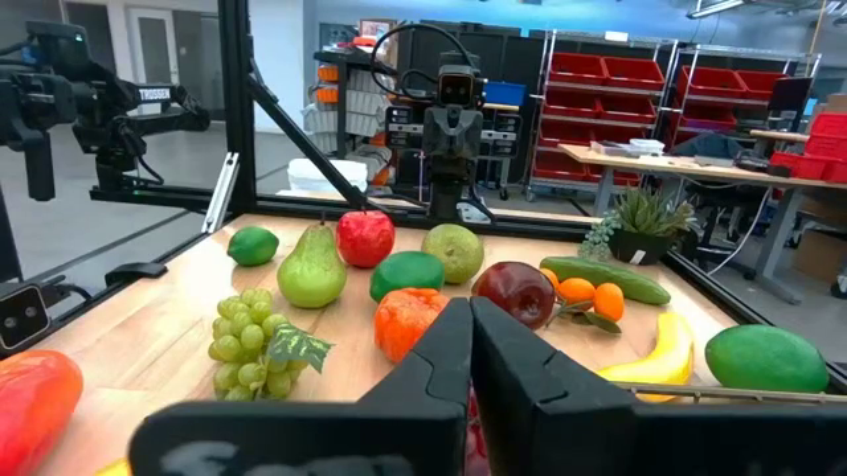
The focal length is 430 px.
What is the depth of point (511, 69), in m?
4.274
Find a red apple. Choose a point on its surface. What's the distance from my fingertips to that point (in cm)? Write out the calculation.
Where the fingertips would meet: pixel (466, 312), depth ≈ 10.9 cm
Red apple: pixel (365, 226), depth ≈ 55.3 cm
Forward = object depth − fingertip depth = 55.3 − 10.9 = 44.4 cm
Right of the fingertips ≈ -8.8 cm
Down from the fingertips ≈ -3.6 cm
Total distance = √(forward² + right² + down²) = √(44.4² + (-8.8)² + (-3.6)²) = 45.4 cm
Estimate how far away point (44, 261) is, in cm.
229.1
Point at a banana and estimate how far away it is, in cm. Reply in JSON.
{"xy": [666, 368], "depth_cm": 35.7}
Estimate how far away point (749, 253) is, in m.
3.030
